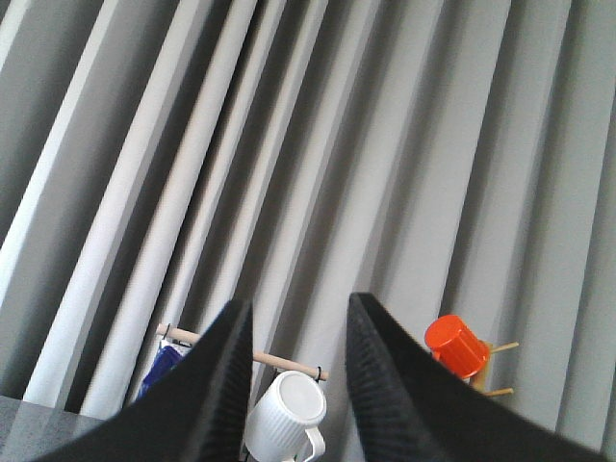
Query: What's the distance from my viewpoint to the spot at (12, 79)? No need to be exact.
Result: 73 centimetres.
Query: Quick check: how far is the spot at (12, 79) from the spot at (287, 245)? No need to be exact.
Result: Looks like 50 centimetres.
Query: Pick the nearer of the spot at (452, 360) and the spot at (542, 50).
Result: I'd say the spot at (452, 360).
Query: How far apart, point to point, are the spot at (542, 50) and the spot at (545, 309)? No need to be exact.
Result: Around 52 centimetres, point to point.
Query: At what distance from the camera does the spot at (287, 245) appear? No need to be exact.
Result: 81 centimetres or so.
